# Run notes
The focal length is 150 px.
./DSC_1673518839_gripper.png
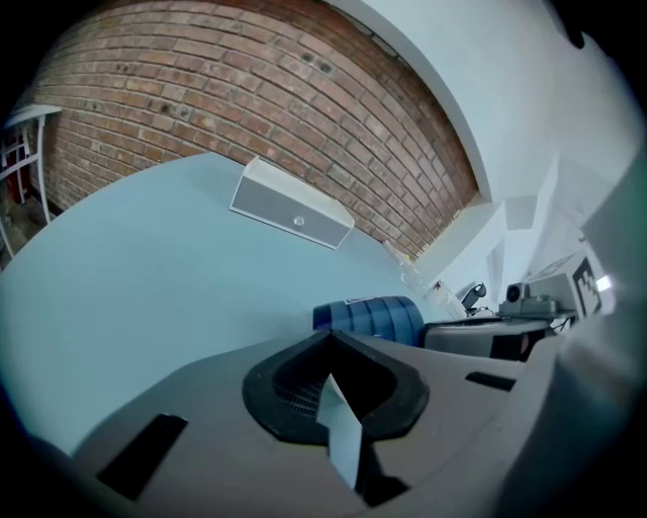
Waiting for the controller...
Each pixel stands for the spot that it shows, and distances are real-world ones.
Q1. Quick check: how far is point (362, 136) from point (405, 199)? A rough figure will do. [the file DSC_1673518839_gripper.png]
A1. 36 cm

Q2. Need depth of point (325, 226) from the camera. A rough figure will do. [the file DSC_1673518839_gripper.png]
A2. 31 cm

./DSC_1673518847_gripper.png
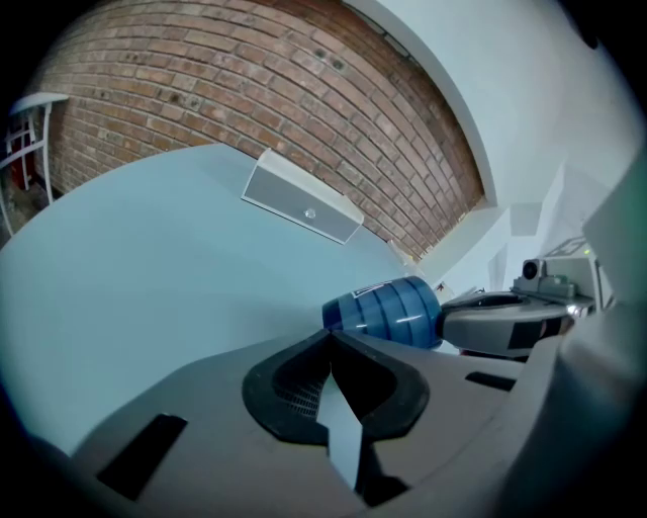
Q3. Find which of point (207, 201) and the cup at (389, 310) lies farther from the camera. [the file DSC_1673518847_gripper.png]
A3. point (207, 201)

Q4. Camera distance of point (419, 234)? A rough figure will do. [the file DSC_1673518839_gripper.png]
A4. 82 cm

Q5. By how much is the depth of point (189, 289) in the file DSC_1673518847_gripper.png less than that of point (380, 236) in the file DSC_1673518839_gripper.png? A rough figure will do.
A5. 67 cm

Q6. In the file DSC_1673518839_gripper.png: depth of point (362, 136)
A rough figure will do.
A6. 46 cm

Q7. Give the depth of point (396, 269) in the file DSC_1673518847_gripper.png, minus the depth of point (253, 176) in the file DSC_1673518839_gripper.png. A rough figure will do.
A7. 31 cm

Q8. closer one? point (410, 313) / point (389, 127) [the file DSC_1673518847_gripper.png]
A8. point (410, 313)

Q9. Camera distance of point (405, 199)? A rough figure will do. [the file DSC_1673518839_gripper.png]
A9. 66 cm

